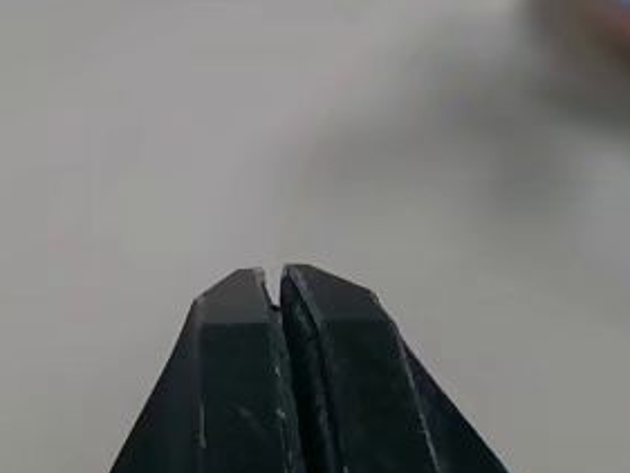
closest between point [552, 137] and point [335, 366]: Point [335, 366].
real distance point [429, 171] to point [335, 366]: 23.6 cm.
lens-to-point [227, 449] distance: 6.5 cm.
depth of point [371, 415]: 6.9 cm.
